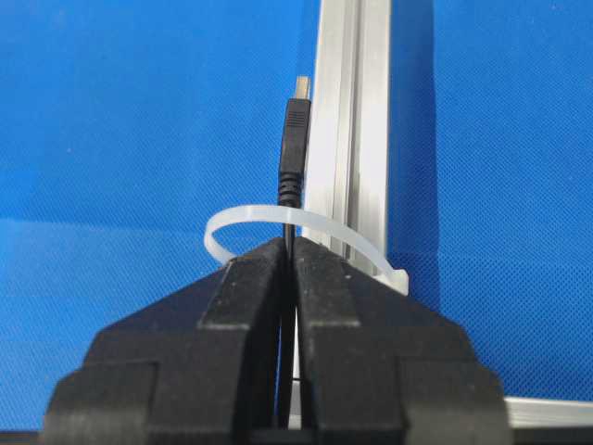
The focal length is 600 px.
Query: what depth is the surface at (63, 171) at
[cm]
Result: About 25.7 centimetres.
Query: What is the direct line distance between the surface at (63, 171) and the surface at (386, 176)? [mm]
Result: About 139 millimetres.
